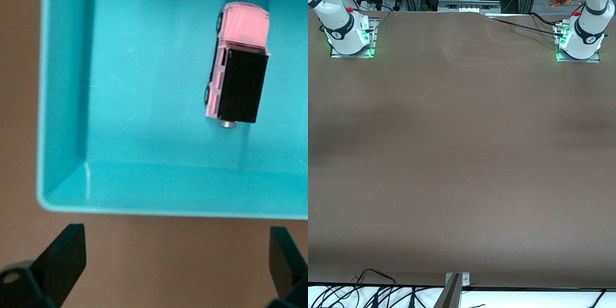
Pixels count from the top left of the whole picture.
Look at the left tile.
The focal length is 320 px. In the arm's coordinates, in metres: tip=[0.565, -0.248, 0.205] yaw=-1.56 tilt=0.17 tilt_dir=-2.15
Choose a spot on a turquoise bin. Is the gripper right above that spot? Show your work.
Turquoise bin: pixel (66, 84)
Going straight down, the gripper lands at: (163, 131)
Error right in the image ≈ -0.089 m
Error up in the image ≈ 0.064 m
Image right, in the arm's axes = (cos(yaw), sin(yaw)) = (cos(-1.56), sin(-1.56)) = (0.011, -1.000)
Image up, in the arm's axes = (-sin(yaw), cos(yaw)) = (1.000, 0.011)
Move = error right × image right + error up × image up = -0.089 × (0.011, -1.000) + 0.064 × (1.000, 0.011) = (0.063, 0.090) m
New position = tip + move = (0.565, -0.248) + (0.063, 0.090) = (0.628, -0.158) m
Length of the move = √(0.063² + 0.090²) = 0.110 m
Lined up (within 0.02 m)? 0.110 ≥ 0.02, so no
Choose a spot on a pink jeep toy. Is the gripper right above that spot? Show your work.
Pink jeep toy: pixel (238, 63)
Going straight down, the gripper lands at: (163, 131)
Error right in the image ≈ 0.077 m
Error up in the image ≈ 0.078 m
Image right, in the arm's axes = (cos(yaw), sin(yaw)) = (cos(-1.56), sin(-1.56)) = (0.011, -1.000)
Image up, in the arm's axes = (-sin(yaw), cos(yaw)) = (1.000, 0.011)
Move = error right × image right + error up × image up = 0.077 × (0.011, -1.000) + 0.078 × (1.000, 0.011) = (0.079, -0.076) m
New position = tip + move = (0.565, -0.248) + (0.079, -0.076) = (0.644, -0.324) m
Length of the move = √(0.079² + (-0.076)²) = 0.110 m
Lined up (within 0.02 m)? 0.110 ≥ 0.02, so no
